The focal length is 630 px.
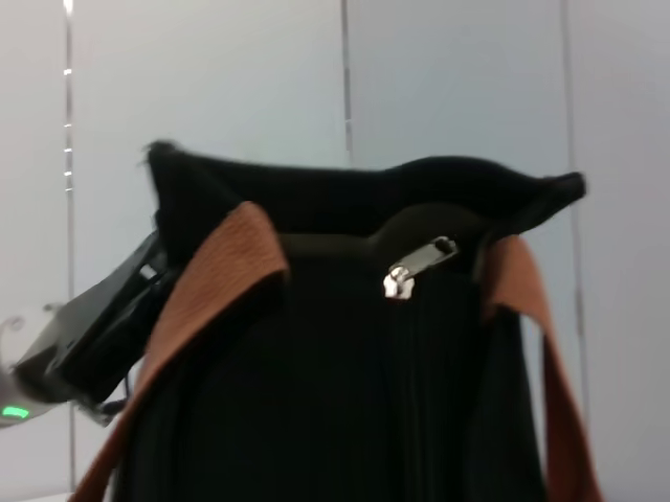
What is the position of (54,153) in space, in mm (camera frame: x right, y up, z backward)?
(-349, 121, -778)

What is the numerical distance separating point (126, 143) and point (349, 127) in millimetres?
333

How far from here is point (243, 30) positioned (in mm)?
919

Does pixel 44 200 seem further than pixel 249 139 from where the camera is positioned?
No

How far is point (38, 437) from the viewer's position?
2.480 feet

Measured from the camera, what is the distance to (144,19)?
0.845 meters

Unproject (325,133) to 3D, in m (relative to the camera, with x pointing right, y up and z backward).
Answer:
(-0.026, 0.185, -0.979)

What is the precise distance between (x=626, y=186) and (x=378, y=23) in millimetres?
457

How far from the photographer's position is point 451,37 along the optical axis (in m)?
0.801

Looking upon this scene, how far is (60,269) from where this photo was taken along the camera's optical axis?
773 millimetres

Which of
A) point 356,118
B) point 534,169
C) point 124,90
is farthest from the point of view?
point 356,118

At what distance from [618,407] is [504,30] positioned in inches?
16.97

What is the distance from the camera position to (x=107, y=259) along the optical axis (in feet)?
2.633

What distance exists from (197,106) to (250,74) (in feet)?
0.322

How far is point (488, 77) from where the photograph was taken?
29.69 inches

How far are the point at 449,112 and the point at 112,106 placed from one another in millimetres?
430

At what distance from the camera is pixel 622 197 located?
624 mm

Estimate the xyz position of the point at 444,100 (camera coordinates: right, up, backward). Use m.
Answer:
(0.131, 0.194, -0.812)

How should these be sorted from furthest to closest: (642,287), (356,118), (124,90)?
1. (356,118)
2. (124,90)
3. (642,287)

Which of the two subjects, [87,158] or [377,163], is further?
[377,163]

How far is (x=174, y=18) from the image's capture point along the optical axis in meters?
0.867

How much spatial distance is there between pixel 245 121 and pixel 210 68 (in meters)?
0.085
